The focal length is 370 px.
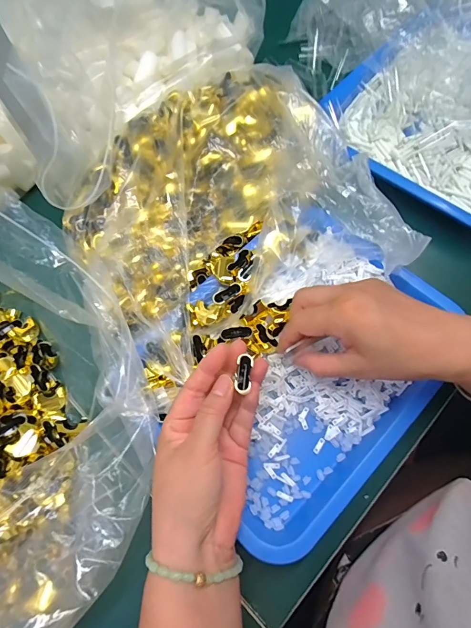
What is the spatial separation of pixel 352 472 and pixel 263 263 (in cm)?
20.7

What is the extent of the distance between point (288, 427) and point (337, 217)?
0.630 feet

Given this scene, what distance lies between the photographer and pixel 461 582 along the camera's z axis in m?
0.218

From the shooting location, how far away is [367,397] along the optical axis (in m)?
0.339

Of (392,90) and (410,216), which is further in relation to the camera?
(392,90)

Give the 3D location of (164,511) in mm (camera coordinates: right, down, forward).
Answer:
(-47, 131, 247)

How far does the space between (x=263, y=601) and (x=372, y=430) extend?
16.4 cm

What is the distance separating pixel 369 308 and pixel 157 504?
0.661ft

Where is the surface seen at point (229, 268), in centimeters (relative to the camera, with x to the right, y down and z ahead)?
(-0.6, -4.5, 37.2)

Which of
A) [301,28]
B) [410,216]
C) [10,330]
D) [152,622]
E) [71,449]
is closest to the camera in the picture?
[152,622]

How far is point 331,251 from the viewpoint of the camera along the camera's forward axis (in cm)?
39.1

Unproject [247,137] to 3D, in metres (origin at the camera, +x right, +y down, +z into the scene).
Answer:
(0.013, -0.196, 0.416)

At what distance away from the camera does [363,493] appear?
32.2 cm

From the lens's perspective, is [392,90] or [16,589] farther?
[392,90]

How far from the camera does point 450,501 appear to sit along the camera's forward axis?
261 mm

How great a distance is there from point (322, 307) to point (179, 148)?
0.256 meters

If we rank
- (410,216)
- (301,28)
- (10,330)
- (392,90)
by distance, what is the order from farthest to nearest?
1. (301,28)
2. (392,90)
3. (410,216)
4. (10,330)

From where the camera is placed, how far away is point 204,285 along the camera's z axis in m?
0.376

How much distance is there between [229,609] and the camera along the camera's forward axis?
0.247 metres

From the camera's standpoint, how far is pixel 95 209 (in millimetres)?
369

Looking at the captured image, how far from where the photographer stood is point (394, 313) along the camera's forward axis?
27.0 centimetres

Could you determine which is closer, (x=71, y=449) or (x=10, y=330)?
(x=71, y=449)

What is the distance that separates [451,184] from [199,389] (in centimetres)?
37.2
